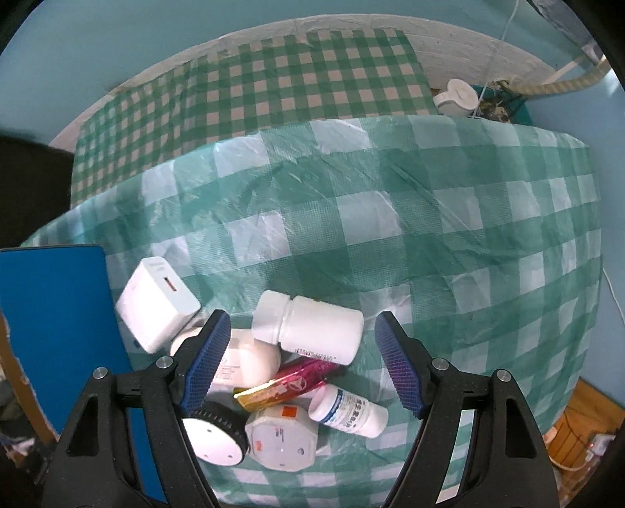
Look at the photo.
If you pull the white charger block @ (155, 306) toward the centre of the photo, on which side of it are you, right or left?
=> Right.
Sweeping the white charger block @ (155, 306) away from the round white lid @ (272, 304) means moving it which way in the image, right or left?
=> Left.
